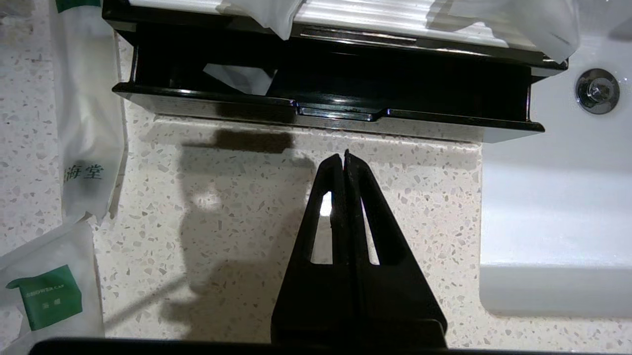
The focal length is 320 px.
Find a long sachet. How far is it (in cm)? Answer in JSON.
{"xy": [86, 113], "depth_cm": 18.6}
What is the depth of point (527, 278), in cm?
32.1
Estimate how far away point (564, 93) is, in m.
0.387
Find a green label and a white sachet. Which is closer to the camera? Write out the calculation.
Green label: at (47, 296), depth: about 16.0 cm
White sachet: at (242, 79), depth: about 19.2 cm
Depths: 16.0 < 19.2
Closer to the camera: green label
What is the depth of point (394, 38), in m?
0.148
